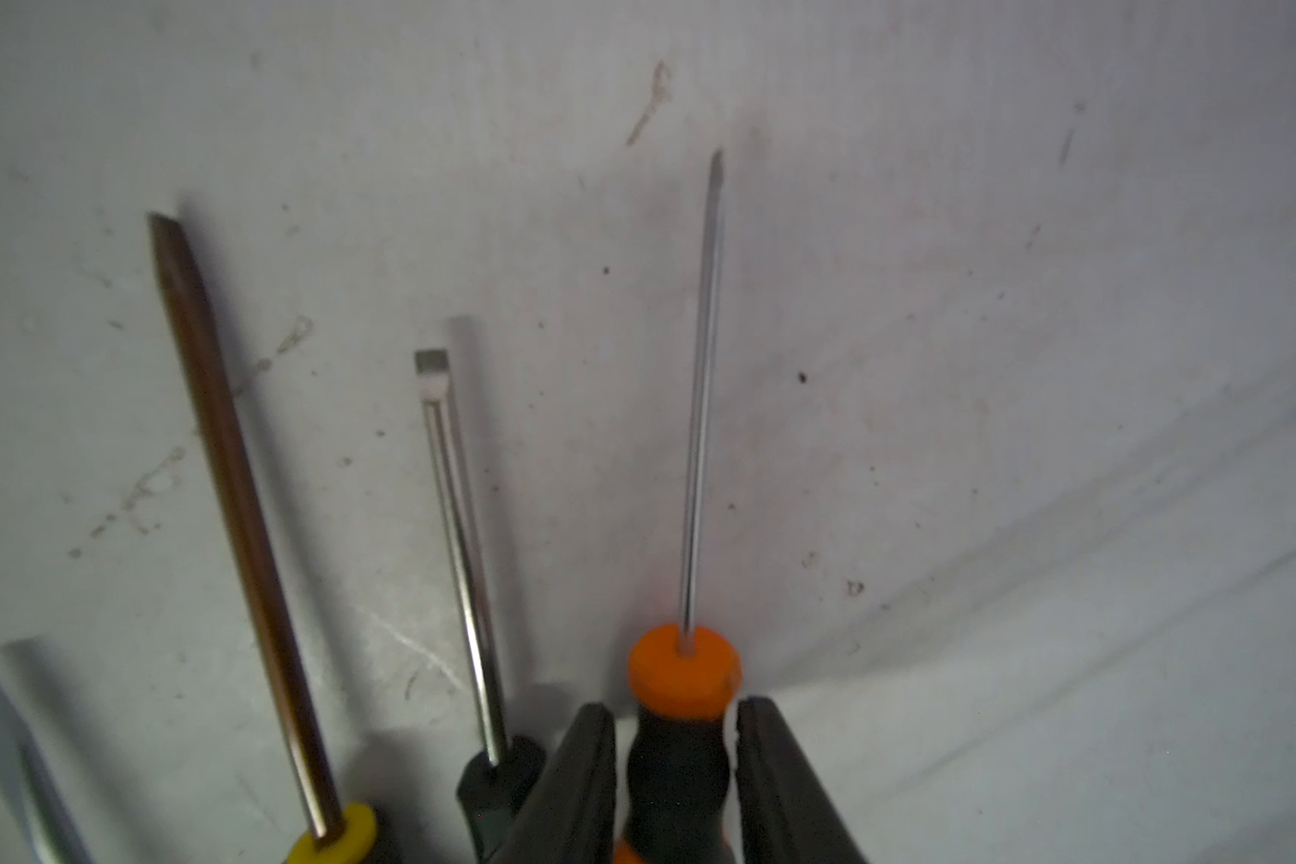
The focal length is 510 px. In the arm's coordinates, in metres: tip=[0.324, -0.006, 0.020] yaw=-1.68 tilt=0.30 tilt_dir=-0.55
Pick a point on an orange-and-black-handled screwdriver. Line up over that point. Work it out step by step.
Orange-and-black-handled screwdriver: at (678, 687)
Spot straight below the gripper: (677, 731)
Error right in the image ~ 0.000 m
Error up in the image ~ 0.013 m
Image right, in the arm's axes = (cos(yaw), sin(yaw)) = (cos(-1.68), sin(-1.68)) = (-0.109, -0.994)
Image up, in the arm's axes = (-sin(yaw), cos(yaw)) = (0.994, -0.109)
Move = error right * image right + error up * image up = 0.000 * (-0.109, -0.994) + 0.013 * (0.994, -0.109) = (0.013, -0.001) m
Goal = tip + move = (0.324, -0.006) + (0.013, -0.001) = (0.337, -0.007) m
Distance to move = sqrt(0.013**2 + (-0.001)**2) = 0.013 m
Lined up before the move (within 0.02 m)? 0.013 < 0.02, so yes
